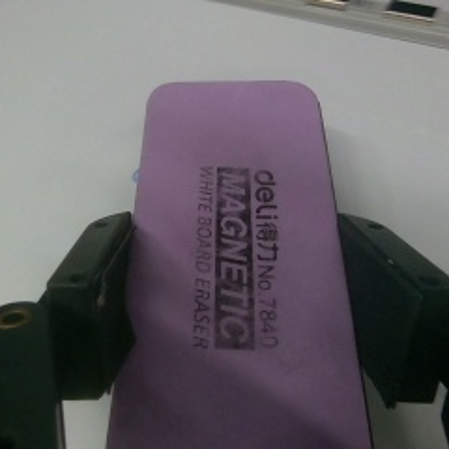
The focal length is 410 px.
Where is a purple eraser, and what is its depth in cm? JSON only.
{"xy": [240, 375], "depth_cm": 7.4}
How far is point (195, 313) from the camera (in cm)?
7.9
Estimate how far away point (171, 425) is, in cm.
7.2
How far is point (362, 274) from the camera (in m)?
0.08
